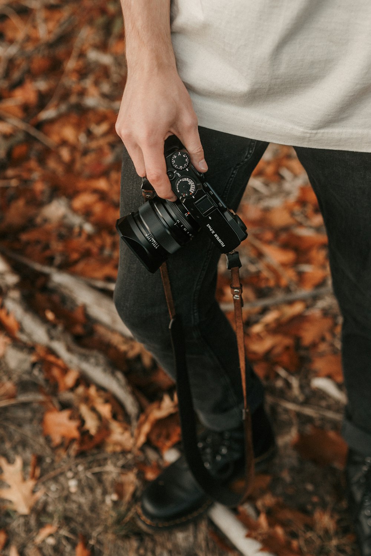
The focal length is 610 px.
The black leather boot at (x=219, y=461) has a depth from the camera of 39 inches.
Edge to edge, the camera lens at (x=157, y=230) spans 3 inches.
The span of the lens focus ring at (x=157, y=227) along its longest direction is 3 inches.
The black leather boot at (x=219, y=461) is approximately 4 inches in width.
